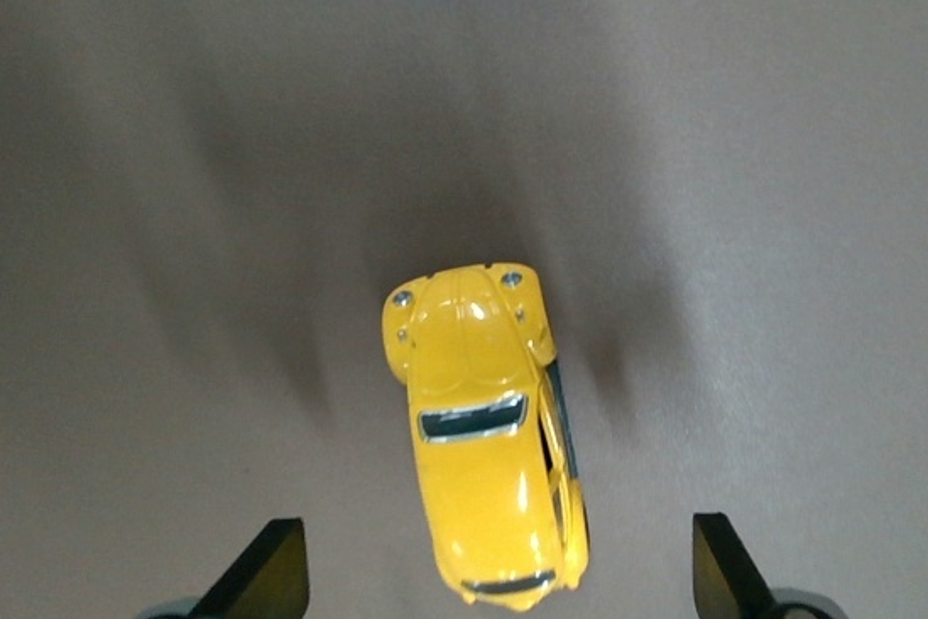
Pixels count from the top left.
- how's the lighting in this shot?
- it's a bit dim and uneven, with soft dark shadows over the upper part of the surface.
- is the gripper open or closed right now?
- the gripper is open, with its two fingers spread well apart.
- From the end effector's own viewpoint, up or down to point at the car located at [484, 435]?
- Up.
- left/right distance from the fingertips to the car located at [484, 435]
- Left: 0.4 cm.
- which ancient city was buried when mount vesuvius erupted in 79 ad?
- pompeii
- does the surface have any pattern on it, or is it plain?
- it's a plain grey surface with no printed pattern, just some shadows across it.
